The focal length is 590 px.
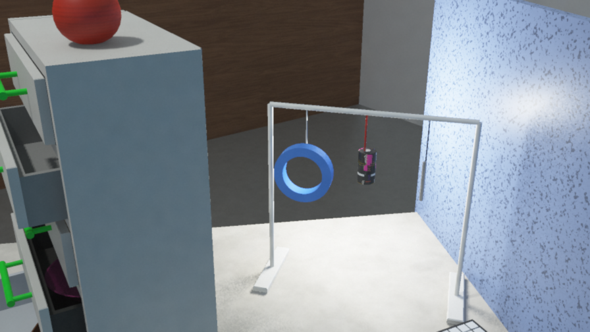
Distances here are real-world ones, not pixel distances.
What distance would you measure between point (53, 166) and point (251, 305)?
0.447 meters

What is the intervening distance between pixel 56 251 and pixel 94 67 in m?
0.314

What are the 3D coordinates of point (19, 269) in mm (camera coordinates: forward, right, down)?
(1238, -576, 217)

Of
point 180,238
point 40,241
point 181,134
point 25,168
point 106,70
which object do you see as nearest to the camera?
point 106,70

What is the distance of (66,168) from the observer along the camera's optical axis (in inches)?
28.08

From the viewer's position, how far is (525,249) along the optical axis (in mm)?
988

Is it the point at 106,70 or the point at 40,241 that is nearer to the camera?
the point at 106,70

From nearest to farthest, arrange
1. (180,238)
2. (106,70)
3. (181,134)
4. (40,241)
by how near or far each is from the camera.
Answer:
(106,70)
(181,134)
(180,238)
(40,241)

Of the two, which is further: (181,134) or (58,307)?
(58,307)

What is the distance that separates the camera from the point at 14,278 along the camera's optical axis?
107.0 cm

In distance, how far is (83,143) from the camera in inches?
28.09

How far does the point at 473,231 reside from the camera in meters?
1.178

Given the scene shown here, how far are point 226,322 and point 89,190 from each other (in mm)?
448

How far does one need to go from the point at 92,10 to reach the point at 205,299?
1.434ft

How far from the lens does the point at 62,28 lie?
737mm

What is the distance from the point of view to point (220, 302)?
1137mm

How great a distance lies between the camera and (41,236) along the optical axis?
1.068 metres

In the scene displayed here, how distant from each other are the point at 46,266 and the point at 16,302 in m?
0.126

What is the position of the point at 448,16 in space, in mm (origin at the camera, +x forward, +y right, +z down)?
(1233, 319, -310)

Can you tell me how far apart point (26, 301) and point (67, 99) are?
575mm

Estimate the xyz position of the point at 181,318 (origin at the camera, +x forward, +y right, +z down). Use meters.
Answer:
(0.876, -0.168, 0.225)

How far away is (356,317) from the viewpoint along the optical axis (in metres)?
1.098
